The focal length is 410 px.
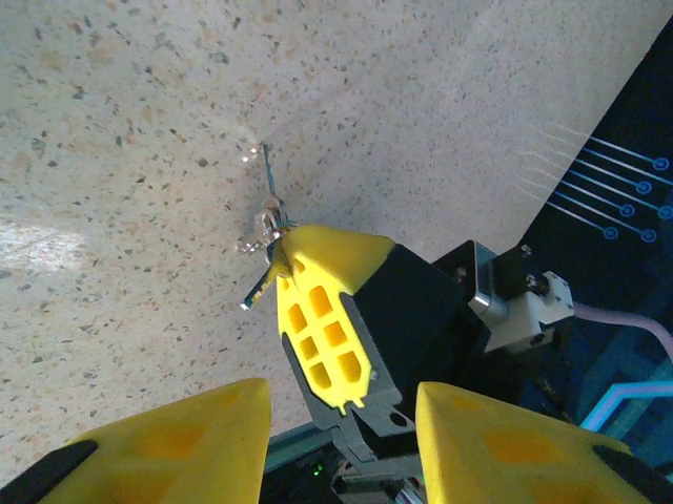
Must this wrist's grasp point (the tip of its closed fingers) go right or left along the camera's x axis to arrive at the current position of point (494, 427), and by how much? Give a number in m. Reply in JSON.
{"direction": "right", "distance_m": 0.026}

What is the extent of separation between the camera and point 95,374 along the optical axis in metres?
0.166

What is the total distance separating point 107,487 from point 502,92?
32.0 cm

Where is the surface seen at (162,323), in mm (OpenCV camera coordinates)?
(-76, 32, 178)

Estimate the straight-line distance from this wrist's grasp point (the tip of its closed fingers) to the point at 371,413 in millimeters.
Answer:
45

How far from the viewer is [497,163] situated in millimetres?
366

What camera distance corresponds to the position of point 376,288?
0.137m

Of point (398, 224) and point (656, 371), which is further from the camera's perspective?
point (656, 371)

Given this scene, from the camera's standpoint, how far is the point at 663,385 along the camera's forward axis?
524 millimetres

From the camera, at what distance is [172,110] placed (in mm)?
131

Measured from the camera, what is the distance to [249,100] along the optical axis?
150mm

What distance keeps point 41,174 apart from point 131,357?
0.300ft

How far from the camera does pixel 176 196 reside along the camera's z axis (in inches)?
5.87

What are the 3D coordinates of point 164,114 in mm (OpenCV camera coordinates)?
(-55, -44, 130)

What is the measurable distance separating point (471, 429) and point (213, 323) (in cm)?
15.9

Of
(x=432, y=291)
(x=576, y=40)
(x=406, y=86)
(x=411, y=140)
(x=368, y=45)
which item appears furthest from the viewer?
(x=576, y=40)

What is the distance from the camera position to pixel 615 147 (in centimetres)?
58.7

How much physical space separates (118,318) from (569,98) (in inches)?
17.62

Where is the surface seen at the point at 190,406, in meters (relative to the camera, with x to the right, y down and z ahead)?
(-0.027, 0.029, 0.075)

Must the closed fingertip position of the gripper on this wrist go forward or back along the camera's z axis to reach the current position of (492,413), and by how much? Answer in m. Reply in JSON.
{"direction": "back", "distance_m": 0.021}

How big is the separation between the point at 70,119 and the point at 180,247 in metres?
0.063

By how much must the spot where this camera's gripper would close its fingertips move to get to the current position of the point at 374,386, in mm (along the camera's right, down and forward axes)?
(11, 8, 34)

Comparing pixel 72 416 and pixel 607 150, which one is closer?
pixel 72 416

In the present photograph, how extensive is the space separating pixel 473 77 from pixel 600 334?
1.565ft

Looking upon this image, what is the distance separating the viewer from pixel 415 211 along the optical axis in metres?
0.299

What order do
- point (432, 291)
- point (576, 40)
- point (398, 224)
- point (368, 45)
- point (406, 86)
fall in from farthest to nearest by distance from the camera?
point (576, 40) → point (398, 224) → point (406, 86) → point (368, 45) → point (432, 291)

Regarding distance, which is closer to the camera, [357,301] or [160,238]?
[357,301]
